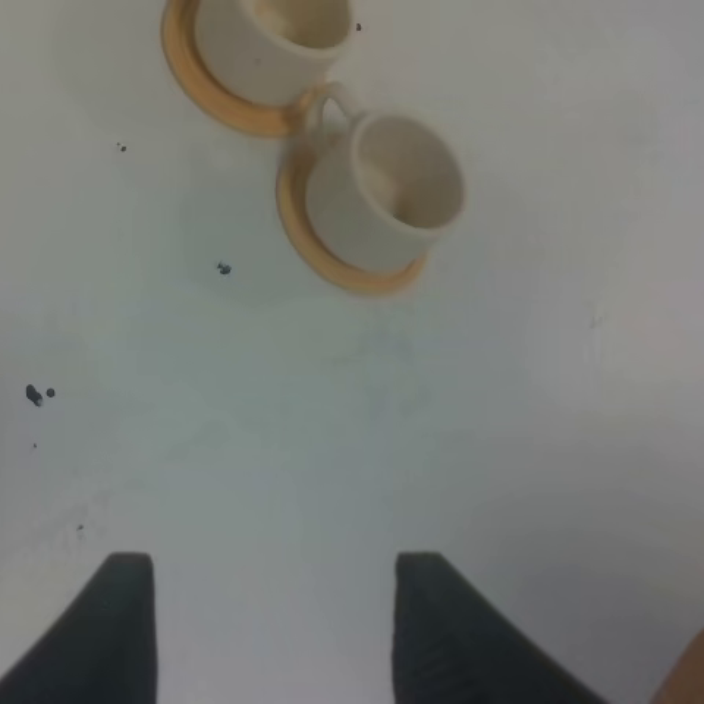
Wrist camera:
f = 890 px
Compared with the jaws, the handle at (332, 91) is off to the right.
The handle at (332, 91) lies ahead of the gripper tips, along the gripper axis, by 11 in.
